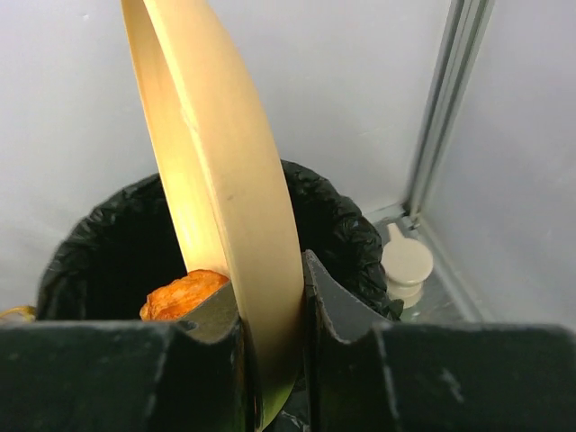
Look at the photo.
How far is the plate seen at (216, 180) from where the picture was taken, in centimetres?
7.3 centimetres.
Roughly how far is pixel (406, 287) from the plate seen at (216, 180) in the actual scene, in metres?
0.292 metres.
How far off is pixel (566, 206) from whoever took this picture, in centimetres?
33.1 centimetres.
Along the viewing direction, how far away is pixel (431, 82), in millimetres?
436 millimetres.
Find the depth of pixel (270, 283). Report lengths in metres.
0.085 metres.
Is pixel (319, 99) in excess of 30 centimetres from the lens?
Yep.
